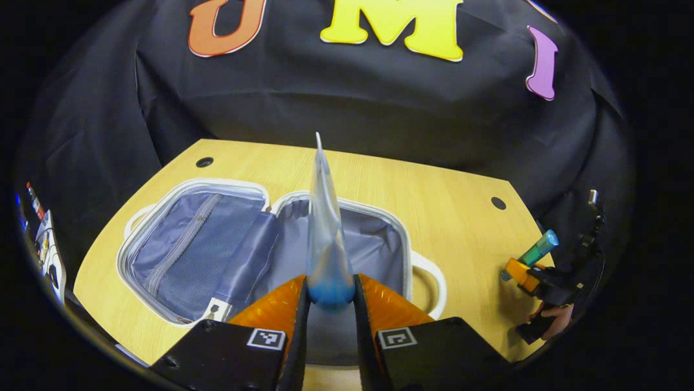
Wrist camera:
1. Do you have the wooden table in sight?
Yes
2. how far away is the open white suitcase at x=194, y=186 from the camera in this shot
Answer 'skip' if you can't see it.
About 30.4 centimetres
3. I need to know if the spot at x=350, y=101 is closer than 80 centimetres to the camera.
Yes
